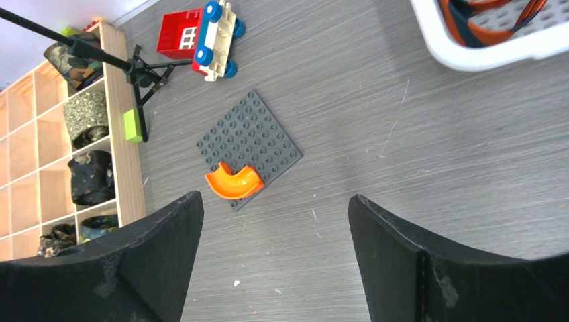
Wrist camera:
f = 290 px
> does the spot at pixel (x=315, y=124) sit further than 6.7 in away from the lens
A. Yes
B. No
A. Yes
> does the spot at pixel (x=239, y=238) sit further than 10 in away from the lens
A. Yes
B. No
A. Yes
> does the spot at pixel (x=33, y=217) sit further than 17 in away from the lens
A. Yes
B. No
A. Yes
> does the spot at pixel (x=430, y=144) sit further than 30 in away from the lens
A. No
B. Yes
A. No
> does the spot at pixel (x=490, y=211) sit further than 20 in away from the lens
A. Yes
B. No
B. No
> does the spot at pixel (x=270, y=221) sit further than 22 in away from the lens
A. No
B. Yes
A. No
